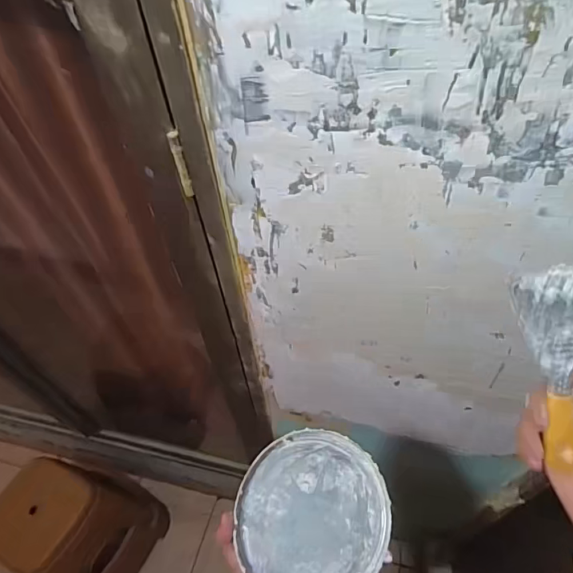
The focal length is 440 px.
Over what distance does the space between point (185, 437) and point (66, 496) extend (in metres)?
0.690

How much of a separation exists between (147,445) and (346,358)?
1300 mm

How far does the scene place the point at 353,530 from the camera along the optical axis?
41.6 cm

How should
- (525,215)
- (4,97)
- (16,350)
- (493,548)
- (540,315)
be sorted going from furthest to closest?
(16,350)
(493,548)
(4,97)
(525,215)
(540,315)

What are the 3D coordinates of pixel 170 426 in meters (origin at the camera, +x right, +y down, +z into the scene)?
(-0.492, 0.606, 1.921)

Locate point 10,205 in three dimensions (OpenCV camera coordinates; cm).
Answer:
(-63.9, -18.8, 107.7)

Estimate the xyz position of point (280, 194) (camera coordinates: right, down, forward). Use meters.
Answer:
(-0.005, -0.105, 0.497)

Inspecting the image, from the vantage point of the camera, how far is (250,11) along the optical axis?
0.359 meters

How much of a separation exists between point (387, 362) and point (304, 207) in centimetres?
34.0

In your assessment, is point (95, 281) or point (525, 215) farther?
point (95, 281)

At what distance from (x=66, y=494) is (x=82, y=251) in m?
0.708

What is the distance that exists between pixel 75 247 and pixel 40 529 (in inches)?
30.48

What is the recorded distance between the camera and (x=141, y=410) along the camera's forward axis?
181.5 cm

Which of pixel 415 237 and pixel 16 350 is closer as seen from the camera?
pixel 415 237

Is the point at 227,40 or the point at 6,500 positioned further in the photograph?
the point at 6,500

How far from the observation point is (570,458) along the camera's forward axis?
31.9 cm

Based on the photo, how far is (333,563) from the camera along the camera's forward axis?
402mm

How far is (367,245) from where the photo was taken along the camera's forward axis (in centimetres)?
52.5

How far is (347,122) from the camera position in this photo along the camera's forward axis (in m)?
0.407

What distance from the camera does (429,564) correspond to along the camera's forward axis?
5.175ft

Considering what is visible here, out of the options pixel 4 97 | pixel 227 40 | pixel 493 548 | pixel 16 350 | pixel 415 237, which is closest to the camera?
pixel 227 40

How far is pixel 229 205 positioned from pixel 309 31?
0.225 metres

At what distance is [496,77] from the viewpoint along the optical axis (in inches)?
13.30
